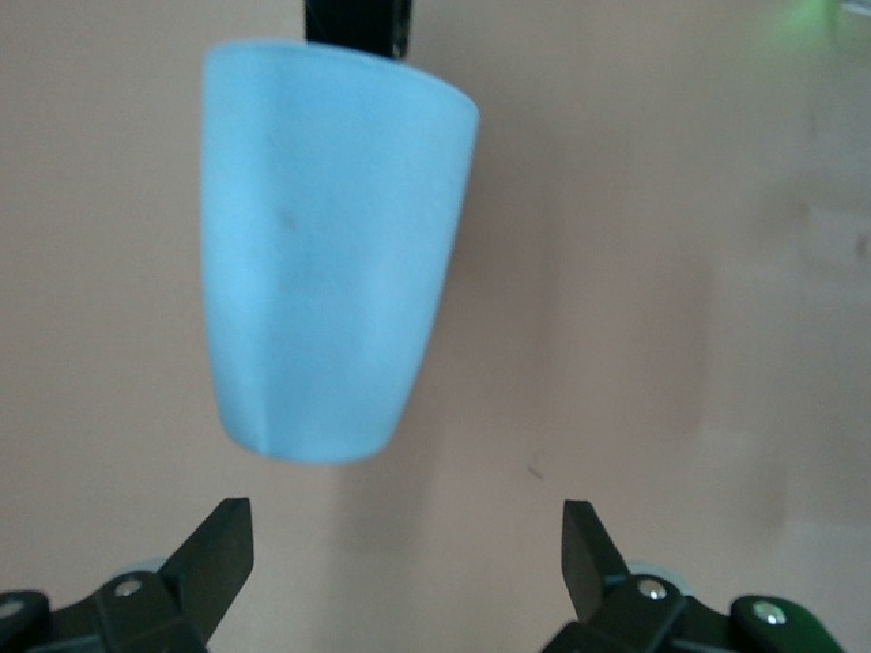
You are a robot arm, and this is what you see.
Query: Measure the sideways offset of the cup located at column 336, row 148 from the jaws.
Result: 3.1cm to the left, roughly.
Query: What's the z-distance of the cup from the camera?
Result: It's 20.9cm away.
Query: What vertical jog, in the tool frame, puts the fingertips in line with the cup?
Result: Jog 13.1cm up.
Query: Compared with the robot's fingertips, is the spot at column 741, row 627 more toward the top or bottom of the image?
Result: The spot at column 741, row 627 is nearer the bottom of the image than the robot's fingertips.
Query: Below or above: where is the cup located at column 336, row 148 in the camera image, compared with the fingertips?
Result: In the camera image, the cup located at column 336, row 148 is above the fingertips.
